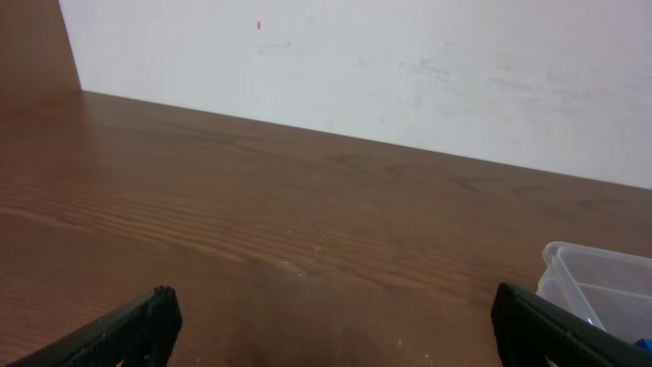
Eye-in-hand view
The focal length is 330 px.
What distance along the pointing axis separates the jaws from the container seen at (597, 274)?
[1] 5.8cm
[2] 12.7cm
2
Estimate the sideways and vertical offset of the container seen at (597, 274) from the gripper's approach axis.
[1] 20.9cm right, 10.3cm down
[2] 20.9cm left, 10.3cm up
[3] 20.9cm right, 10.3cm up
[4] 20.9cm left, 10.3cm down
1
